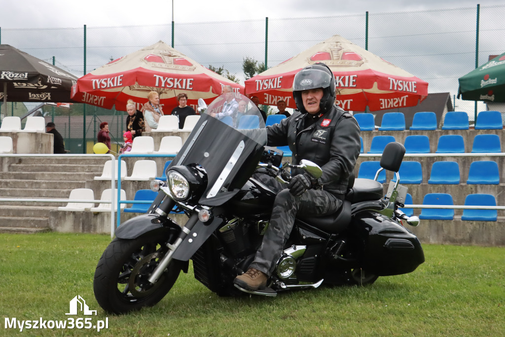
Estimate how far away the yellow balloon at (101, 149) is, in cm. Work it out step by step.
Edges: (92, 149), (109, 149)
Real size: about 35.8 cm
Size in pixels = 109 - 92 = 17 px
Focal length: about 550 px
Depth = focal length * real size / size in pixels = 550 * 35.8 / 17 = 1158.2 cm
